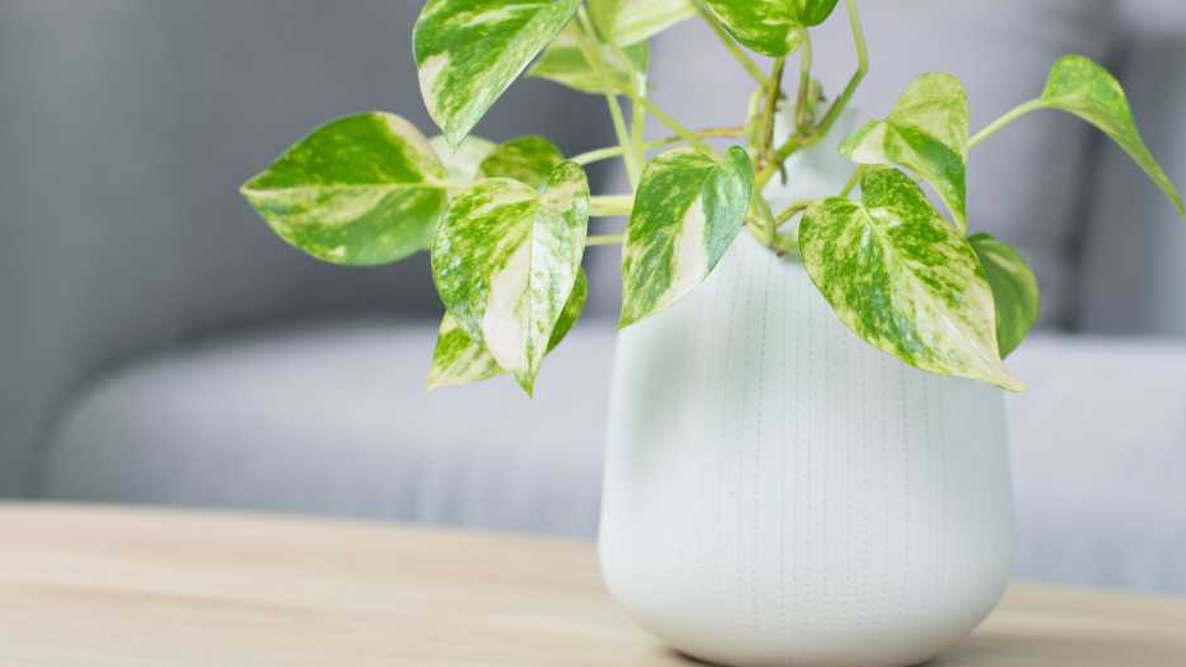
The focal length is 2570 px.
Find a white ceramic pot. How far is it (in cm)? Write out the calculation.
Position in the image: (797, 483)
Edge pixels: (622, 332), (967, 631)
Apparent size = sqrt((967 - 622)^2 + (631 - 332)^2) = 457 px
Physical size: about 17.3 cm
Depth = focal length * physical size / apparent size = 2570 * 17.3 / 457 = 97.3 cm
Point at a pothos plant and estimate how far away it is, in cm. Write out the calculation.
Position in the image: (704, 173)
Edge pixels: (274, 227), (1095, 65)
Apparent size = sqrt((1095 - 274)^2 + (227 - 65)^2) = 837 px
Physical size: about 31.1 cm
Depth = focal length * physical size / apparent size = 2570 * 31.1 / 837 = 95.5 cm
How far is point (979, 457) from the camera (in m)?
0.99
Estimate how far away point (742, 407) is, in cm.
97.3
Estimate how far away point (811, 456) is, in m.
0.97
